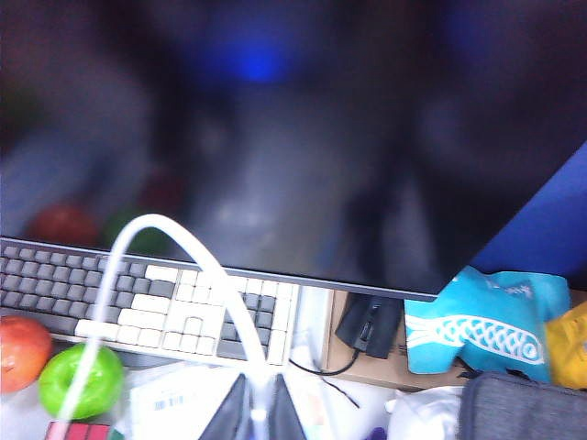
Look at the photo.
Camera distance of the spot at [183, 304]?
503 mm
Is it the case that the spot at [516, 91] is closer to the camera than the spot at [163, 360]? (yes/no)
yes
Who is nearer to the camera, the spot at [284, 378] or the spot at [165, 133]?
the spot at [165, 133]
Report the depth value at the spot at [406, 390].
505 mm
